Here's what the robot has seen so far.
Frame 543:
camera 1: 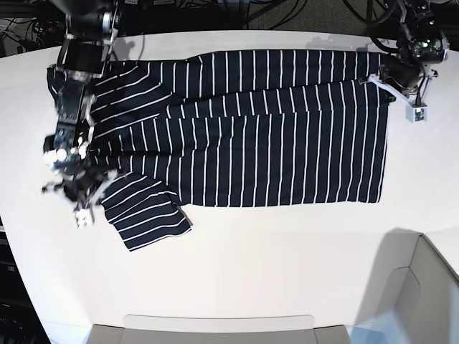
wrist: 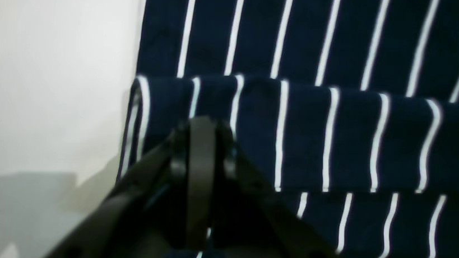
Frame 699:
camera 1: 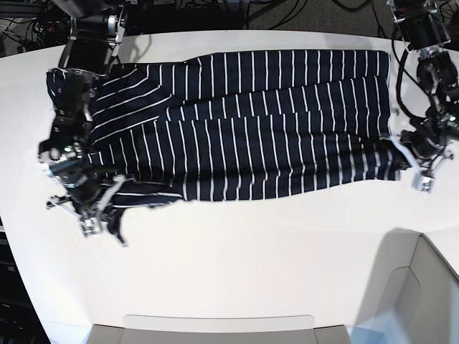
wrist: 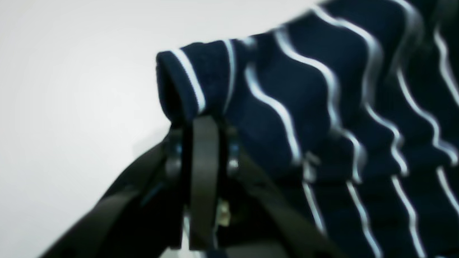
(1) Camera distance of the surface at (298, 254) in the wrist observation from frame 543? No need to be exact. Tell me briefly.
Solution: Looks like 6cm.
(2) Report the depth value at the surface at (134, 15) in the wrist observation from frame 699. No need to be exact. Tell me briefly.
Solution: Around 22cm.
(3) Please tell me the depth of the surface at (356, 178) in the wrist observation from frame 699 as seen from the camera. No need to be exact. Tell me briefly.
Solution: About 19cm from the camera.
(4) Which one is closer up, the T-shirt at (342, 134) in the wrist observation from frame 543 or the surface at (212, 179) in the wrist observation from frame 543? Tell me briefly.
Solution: The surface at (212, 179) in the wrist observation from frame 543, I think.
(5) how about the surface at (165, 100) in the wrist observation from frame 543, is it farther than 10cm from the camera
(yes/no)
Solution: yes
